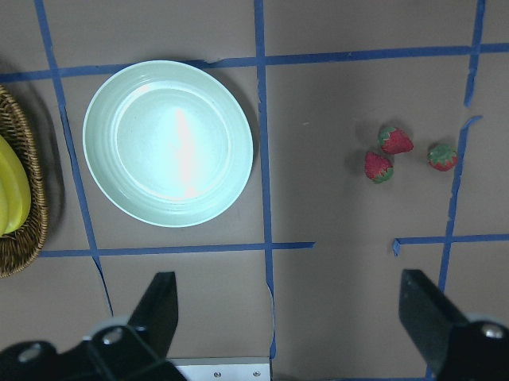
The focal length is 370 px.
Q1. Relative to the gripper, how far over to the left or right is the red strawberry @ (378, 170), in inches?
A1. It comes to 4.7 in right.

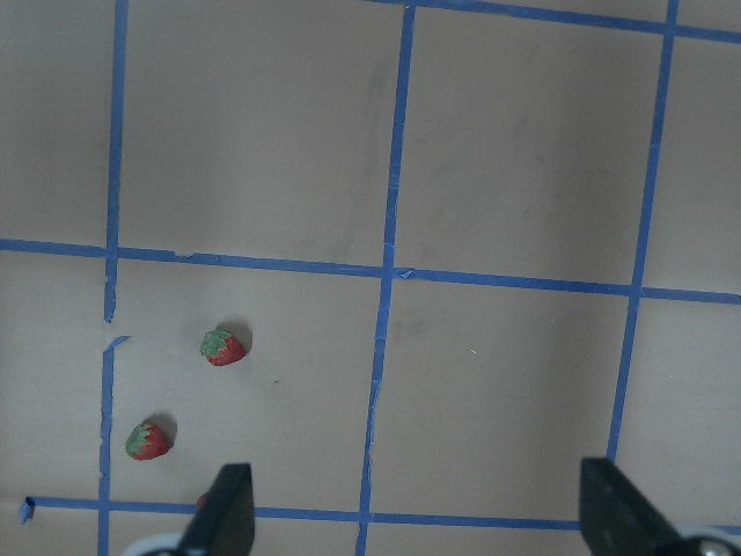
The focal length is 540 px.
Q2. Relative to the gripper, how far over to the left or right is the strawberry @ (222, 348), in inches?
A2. It comes to 5.6 in left.

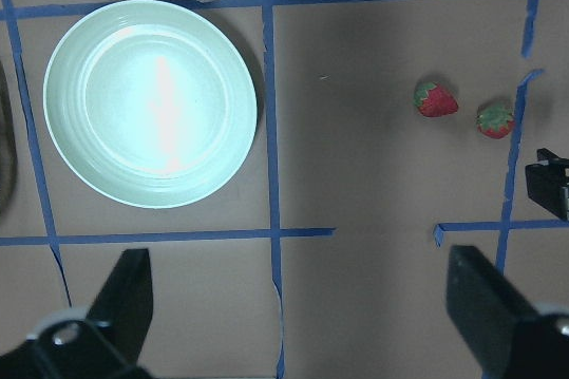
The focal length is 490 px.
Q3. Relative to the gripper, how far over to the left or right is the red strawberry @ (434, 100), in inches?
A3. It comes to 5.3 in right.

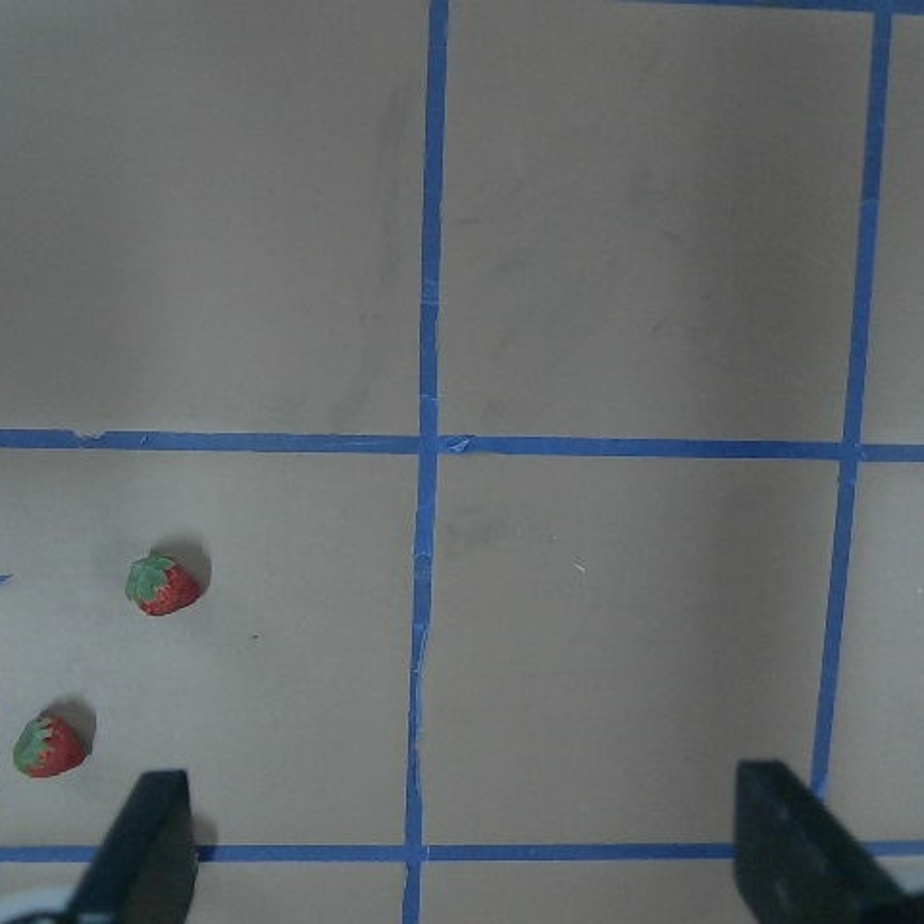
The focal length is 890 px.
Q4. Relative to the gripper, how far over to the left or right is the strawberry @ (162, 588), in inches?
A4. It comes to 5.2 in left.

